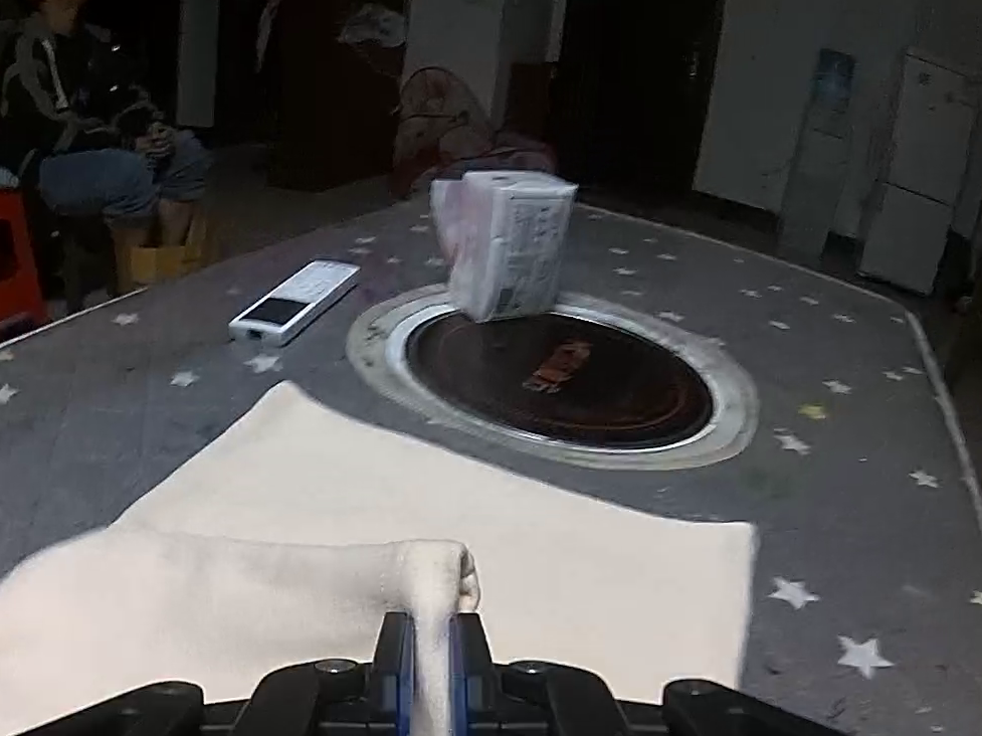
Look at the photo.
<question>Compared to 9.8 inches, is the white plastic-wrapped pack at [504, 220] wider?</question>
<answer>no</answer>
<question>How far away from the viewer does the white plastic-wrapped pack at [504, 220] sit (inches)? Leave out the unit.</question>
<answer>22.3</answer>
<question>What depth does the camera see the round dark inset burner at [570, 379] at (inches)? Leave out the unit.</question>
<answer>21.3</answer>
